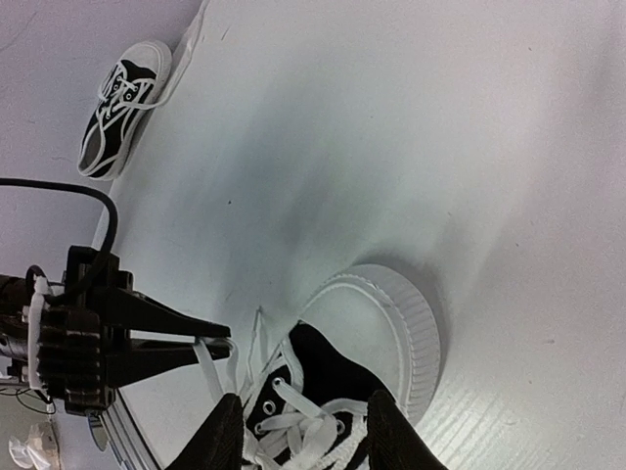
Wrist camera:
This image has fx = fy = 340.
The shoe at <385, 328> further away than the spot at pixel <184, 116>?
No
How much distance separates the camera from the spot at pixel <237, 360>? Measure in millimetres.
272
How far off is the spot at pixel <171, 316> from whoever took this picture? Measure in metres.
0.184
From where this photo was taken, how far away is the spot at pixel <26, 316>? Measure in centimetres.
14.1
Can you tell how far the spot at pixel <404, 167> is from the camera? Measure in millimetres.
214
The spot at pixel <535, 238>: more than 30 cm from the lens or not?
No
